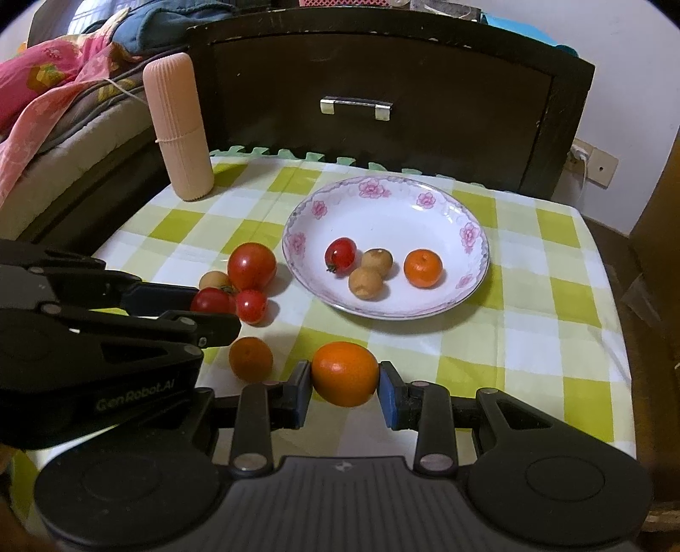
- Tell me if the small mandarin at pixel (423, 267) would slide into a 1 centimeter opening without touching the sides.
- no
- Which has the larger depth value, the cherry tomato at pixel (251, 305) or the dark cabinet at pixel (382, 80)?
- the dark cabinet
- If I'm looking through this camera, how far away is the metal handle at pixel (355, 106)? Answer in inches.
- 13.4 inches
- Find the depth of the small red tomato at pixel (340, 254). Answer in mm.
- 263 millimeters
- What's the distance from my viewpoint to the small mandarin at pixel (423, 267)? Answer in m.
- 0.252 meters
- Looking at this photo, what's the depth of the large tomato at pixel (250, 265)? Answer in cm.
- 25.0 centimeters
